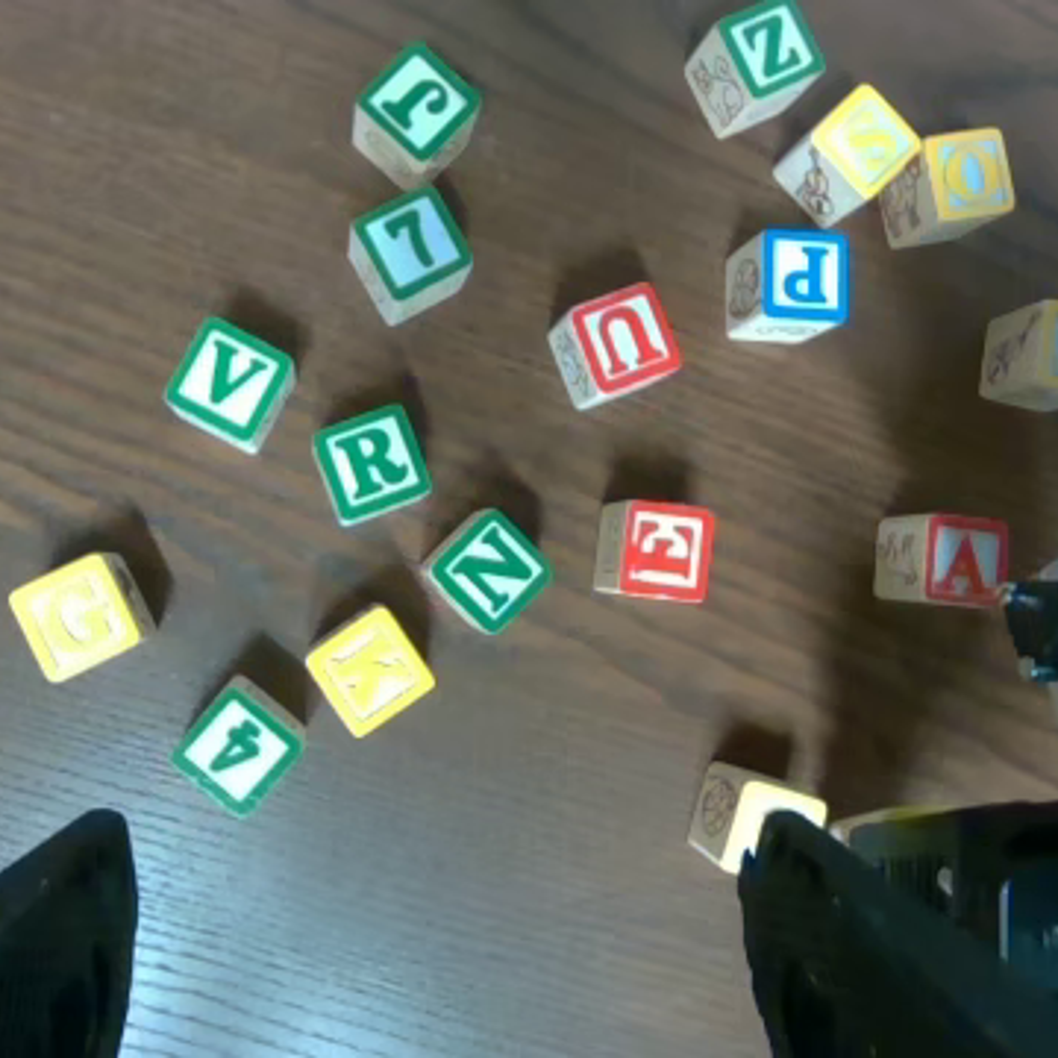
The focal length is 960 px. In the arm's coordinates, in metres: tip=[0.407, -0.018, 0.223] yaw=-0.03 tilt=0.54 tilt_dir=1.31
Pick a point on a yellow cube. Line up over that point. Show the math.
Yellow cube: pixel (371, 671)
Where the gripper would land: (339, 683)
Offset right in the picture ≈ 0.010 m
Offset up in the picture ≈ 0.004 m
Picture right, in the arm's axes = (cos(yaw), sin(yaw)) = (cos(-0.03), sin(-0.03)) = (1.000, -0.030)
Picture up, in the arm's axes = (-sin(yaw), cos(yaw)) = (0.030, 1.000)
Move = offset right × picture right + offset up × picture up = 0.010 × (1.000, -0.030) + 0.004 × (0.030, 1.000) = (0.010, 0.004) m
New position = tip + move = (0.407, -0.018) + (0.010, 0.004) = (0.417, -0.014) m
Length of the move = √(0.010² + 0.004²) = 0.011 m
Lined up before moving (within 0.02 m)? 0.011 < 0.02, so yes
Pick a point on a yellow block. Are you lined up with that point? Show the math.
Yellow block: pixel (868, 142)
Where the gripper would land: (339, 683)
Offset right in the picture ≈ 0.175 m
Offset up in the picture ≈ 0.180 m
Picture right, in the arm's axes = (cos(yaw), sin(yaw)) = (cos(-0.03), sin(-0.03)) = (1.000, -0.030)
Picture up, in the arm's axes = (-sin(yaw), cos(yaw)) = (0.030, 1.000)
Move = offset right × picture right + offset up × picture up = 0.175 × (1.000, -0.030) + 0.180 × (0.030, 1.000) = (0.180, 0.175) m
New position = tip + move = (0.407, -0.018) + (0.180, 0.175) = (0.587, 0.157) m
Length of the move = √(0.180² + 0.175²) = 0.251 m
Lined up (within 0.02 m)? 0.251 ≥ 0.02, so no
